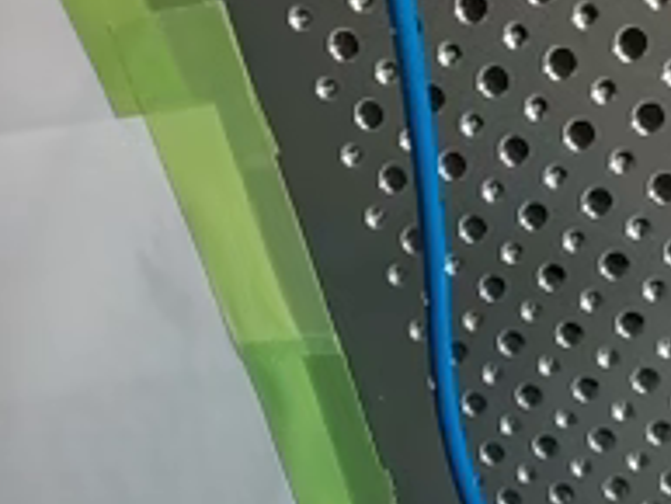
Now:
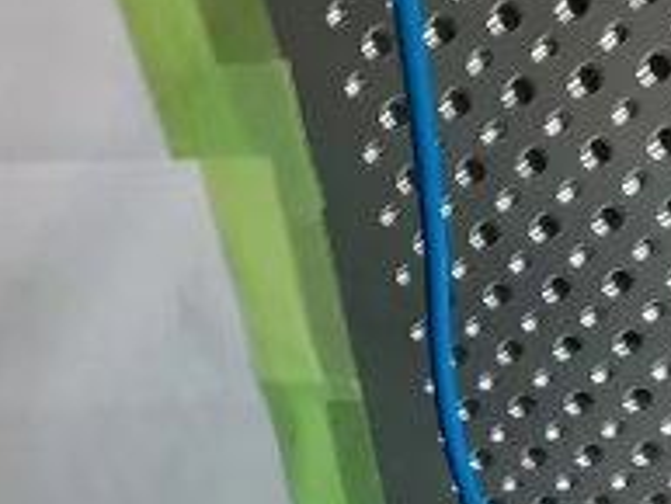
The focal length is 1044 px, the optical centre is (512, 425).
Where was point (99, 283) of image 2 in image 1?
[57, 260]
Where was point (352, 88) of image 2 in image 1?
[296, 22]
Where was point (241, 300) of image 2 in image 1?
[206, 262]
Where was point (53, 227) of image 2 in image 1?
[3, 205]
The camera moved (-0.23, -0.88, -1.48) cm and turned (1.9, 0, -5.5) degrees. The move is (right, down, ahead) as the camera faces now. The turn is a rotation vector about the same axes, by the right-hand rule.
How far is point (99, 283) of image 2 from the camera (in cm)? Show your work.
Same point in image 1: (57, 260)
Lens distortion: small
Corrected for the turn = (57, 260) rotated by (-1.9, 0, 5.5) degrees = (76, 253)
Shift in y = 253 - 283 = -30 px
Pixels from centre = 253 - 425 = -172 px
Depth = (focal length * move down - pixels from centre * move ahead) / shift = (1044 * (-0.88) - (-172) * (-1.48)) / (-30) = (-918.72 - 254.56) / (-30) = -1173.28 / (-30) = 39.1 cm
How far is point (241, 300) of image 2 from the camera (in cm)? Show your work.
Same point in image 1: (206, 262)
Lens distortion: small
Corrected for the turn = (206, 262) rotated by (-1.9, 0, 5.5) degrees = (223, 269)
Shift in y = 269 - 300 = -31 px
Pixels from centre = 269 - 425 = -156 px
Depth = (focal length * move down - pixels from centre * move ahead) / shift = (1044 * (-0.88) - (-156) * (-1.48)) / (-31) = (-918.72 - 230.88) / (-31) = -1149.6 / (-31) = 37.1 cm
